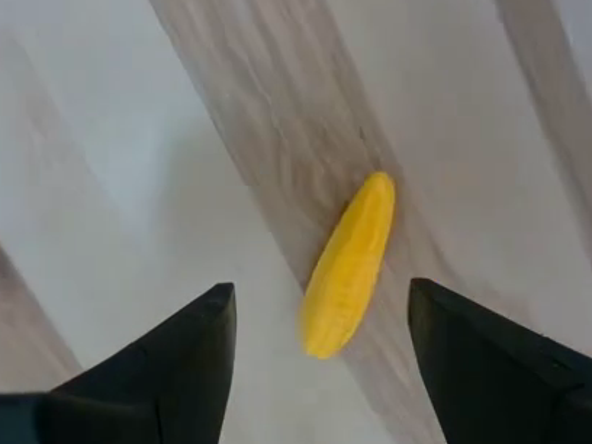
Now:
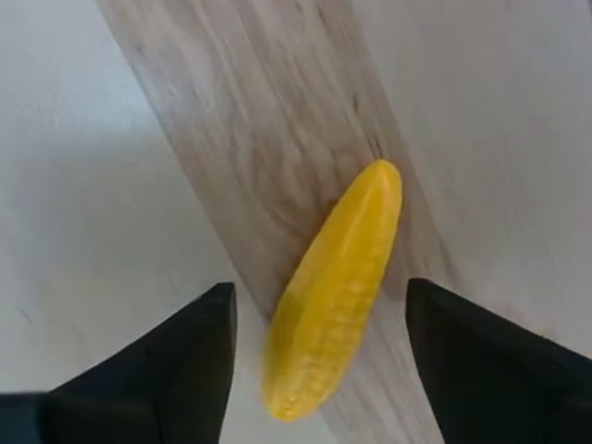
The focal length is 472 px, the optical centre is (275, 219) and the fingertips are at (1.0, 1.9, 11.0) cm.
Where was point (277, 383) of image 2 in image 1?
[311, 329]
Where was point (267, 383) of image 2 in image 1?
[304, 329]
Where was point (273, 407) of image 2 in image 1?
[308, 346]
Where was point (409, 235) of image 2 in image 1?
[403, 223]
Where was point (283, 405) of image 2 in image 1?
[315, 345]
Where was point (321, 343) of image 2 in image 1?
[341, 300]
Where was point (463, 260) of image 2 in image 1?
[446, 244]
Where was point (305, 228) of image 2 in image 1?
[328, 221]
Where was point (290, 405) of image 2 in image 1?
[320, 345]
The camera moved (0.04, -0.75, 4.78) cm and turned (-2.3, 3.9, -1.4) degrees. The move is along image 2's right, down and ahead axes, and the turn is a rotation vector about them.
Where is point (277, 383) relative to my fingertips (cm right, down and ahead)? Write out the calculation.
In image 1: (311, 329)
Lens distortion: small
Corrected for the turn = (311, 329) rotated by (2.3, -3.9, 1.4) degrees = (276, 309)
Disparity in y = 309 - 383 = -74 px
Pixels from centre = 309 - 219 = 90 px
Depth = (focal length · move down - pixels from centre · move ahead) / disparity = (472 · (-0.75) - 90 · 4.78) / (-74) = (-354 - 430.2) / (-74) = -784.2 / (-74) = 10.6 cm
Right of the camera = (x - centre x) · depth / focal length = (277 - 275) · 10.6 / 472 = 0.0 cm
Down from the camera = (y - centre y) · depth / focal length = (383 - 219) · 10.6 / 472 = 3.7 cm
Offset = (right, down, depth) - fingertips = (0.0, 3.7, 10.6) - (1.0, 1.9, 11.0) = (-1.0, 1.8, -0.4) cm
Between the fingers? maybe
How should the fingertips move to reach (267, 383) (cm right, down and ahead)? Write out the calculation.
In image 1: (304, 329)
Lens distortion: small
Corrected for the turn = (304, 329) rotated by (2.3, -3.9, 1.4) degrees = (269, 309)
Disparity in y = 309 - 383 = -74 px
Pixels from centre = 309 - 219 = 90 px
Depth = (focal length · move down - pixels from centre · move ahead) / disparity = (472 · (-0.75) - 90 · 4.78) / (-74) = (-354 - 430.2) / (-74) = -784.2 / (-74) = 10.6 cm
Right of the camera = (x - centre x) · depth / focal length = (267 - 275) · 10.6 / 472 = -0.2 cm
Down from the camera = (y - centre y) · depth / focal length = (383 - 219) · 10.6 / 472 = 3.7 cm
Offset = (right, down, depth) - fingertips = (-0.2, 3.7, 10.6) - (1.0, 1.9, 11.0) = (-1.2, 1.8, -0.4) cm
Between the fingers? maybe
